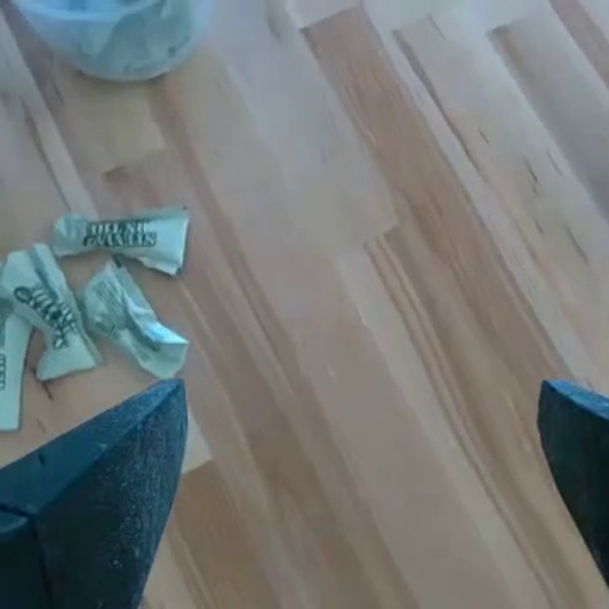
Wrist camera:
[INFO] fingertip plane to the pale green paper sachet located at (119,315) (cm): 12.9
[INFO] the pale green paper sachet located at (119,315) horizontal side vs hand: left
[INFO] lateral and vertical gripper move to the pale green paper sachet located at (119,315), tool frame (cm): left: 9.9, then down: 3.3
